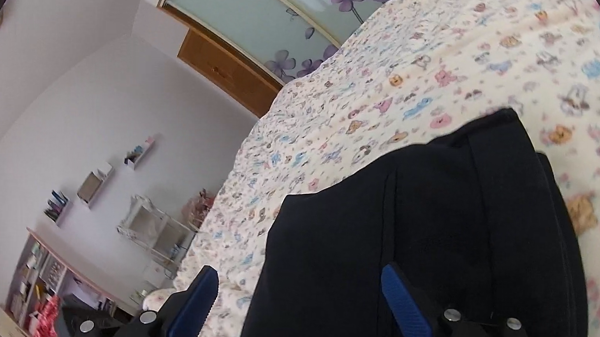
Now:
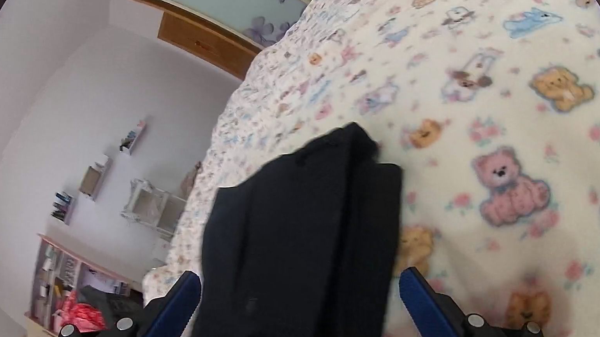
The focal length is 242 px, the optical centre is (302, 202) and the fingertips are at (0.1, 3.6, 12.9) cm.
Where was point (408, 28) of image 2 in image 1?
[509, 61]
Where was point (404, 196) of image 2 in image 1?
[557, 178]
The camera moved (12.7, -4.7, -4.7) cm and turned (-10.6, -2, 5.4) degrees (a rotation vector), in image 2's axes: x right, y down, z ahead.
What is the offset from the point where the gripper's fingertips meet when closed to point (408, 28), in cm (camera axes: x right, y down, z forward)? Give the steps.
Match in image 1: (509, 61)
Lens distortion: too large to triangulate
Depth ~ 17.1 cm
Right of the camera ~ 10.2 cm
Down from the camera ~ -16.9 cm
From the fingertips = (right, down, depth) - fingertips = (10.2, -16.9, 17.1) - (0.1, 3.6, 12.9) = (10.1, -20.5, 4.2) cm
Between the fingers? no
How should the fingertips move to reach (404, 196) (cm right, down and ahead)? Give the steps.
Match in image 1: (557, 178)
Lens distortion: too large to triangulate
Depth ~ 12.0 cm
Right of the camera ~ 5.4 cm
Down from the camera ~ -0.3 cm
From the fingertips = (right, down, depth) - fingertips = (5.4, -0.3, 12.0) - (0.1, 3.6, 12.9) = (5.3, -3.9, -0.9) cm
Between the fingers? no
